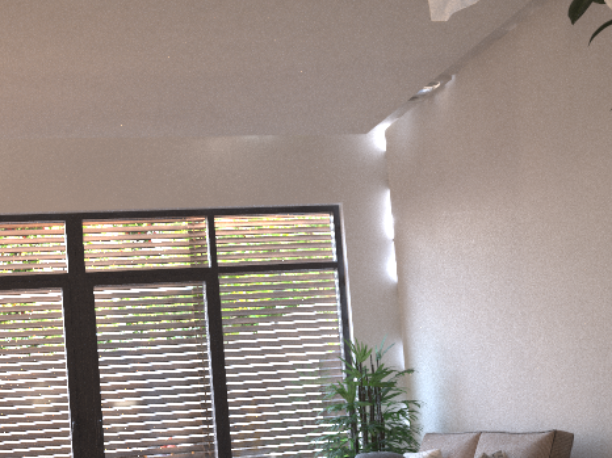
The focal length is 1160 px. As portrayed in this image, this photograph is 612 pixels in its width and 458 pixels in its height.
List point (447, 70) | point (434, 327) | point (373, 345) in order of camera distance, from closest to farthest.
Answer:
point (447, 70), point (434, 327), point (373, 345)

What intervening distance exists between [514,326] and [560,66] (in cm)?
179

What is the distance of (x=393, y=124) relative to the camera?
10074 millimetres

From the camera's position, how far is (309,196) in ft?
32.8

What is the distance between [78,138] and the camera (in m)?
9.57

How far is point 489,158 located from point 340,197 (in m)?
2.11

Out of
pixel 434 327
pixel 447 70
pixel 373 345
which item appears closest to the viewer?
pixel 447 70

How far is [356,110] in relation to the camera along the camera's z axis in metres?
9.09

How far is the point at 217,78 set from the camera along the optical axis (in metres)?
7.95

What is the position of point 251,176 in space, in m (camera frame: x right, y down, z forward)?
(-0.46, -0.44, 9.91)

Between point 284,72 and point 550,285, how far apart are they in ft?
7.47

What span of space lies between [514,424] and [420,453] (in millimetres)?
676

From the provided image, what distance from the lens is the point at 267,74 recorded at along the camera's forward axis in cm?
795

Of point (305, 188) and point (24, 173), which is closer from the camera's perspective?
point (24, 173)

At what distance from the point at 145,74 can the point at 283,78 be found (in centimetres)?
96

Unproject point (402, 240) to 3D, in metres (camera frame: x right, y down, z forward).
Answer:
(0.82, 0.10, 9.93)

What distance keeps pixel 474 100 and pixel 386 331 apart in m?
2.42

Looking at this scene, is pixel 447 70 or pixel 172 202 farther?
pixel 172 202

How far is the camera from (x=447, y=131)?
8.95 meters

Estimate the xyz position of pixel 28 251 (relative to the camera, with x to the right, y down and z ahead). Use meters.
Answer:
(-2.26, 0.18, 9.47)

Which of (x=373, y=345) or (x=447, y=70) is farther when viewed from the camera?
(x=373, y=345)

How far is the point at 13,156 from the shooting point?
30.9 ft

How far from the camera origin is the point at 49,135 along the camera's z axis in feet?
29.8
